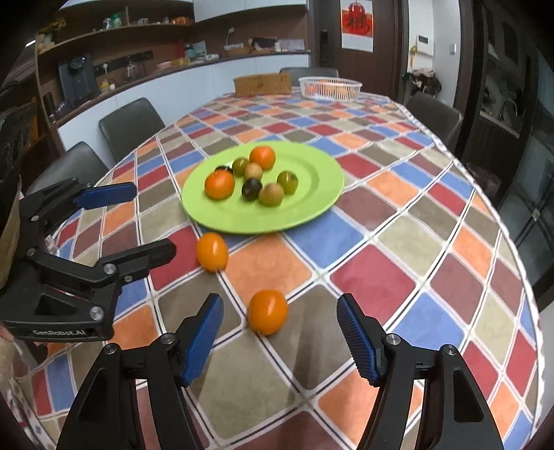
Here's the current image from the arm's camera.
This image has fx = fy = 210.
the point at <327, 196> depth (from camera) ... 9.5 inches.
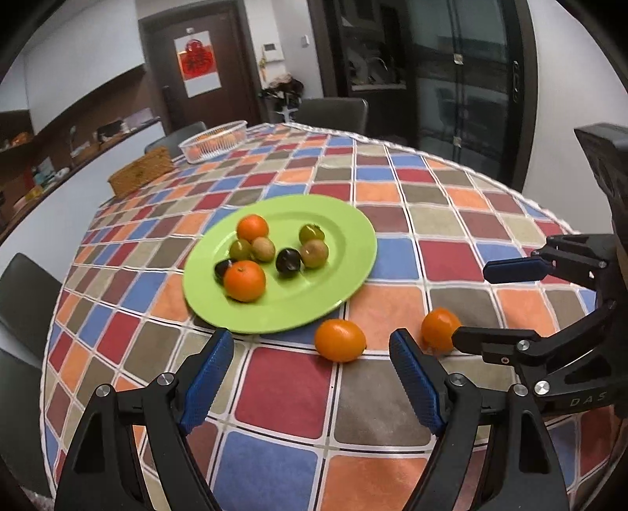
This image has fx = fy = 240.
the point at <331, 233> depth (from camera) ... 11.2 inches.
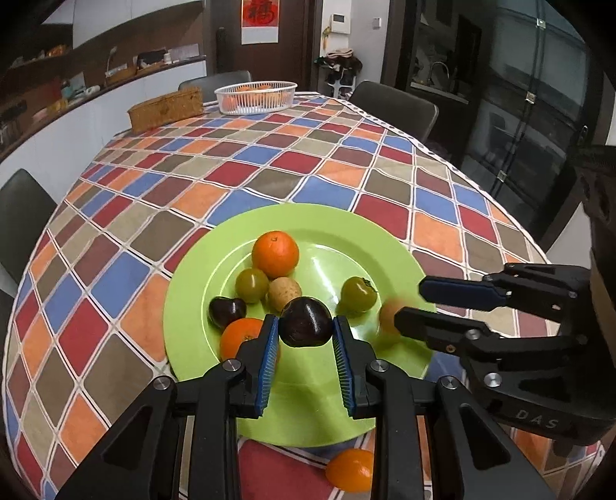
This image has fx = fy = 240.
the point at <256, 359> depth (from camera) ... 3.4 inches.
